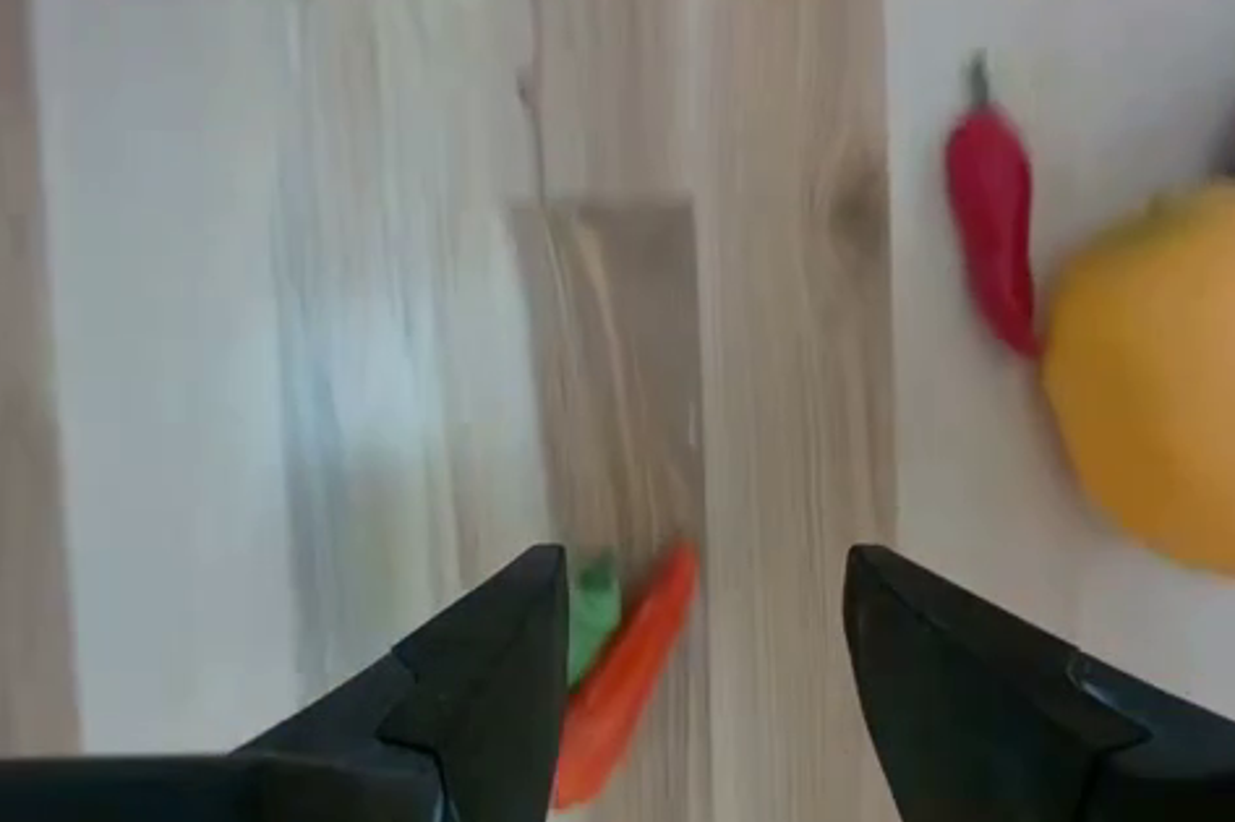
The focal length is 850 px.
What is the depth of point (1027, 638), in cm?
7.8
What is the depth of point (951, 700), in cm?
7.8
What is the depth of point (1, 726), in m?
0.17
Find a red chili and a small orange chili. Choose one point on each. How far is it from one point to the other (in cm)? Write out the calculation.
Red chili: pixel (993, 223), depth ≈ 17.9 cm
Small orange chili: pixel (627, 666), depth ≈ 17.3 cm
Difference across the image ≈ 12.1 cm
Depth difference = 17.9 - 17.3 = 0.6 cm
Distance = sqrt(difference across the image^2 + depth difference^2) = sqrt(12.1^2 + 0.6^2) = 12.1 cm
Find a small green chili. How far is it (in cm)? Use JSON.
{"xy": [591, 619], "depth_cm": 17.0}
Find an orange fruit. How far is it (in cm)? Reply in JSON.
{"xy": [1228, 384], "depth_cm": 14.6}
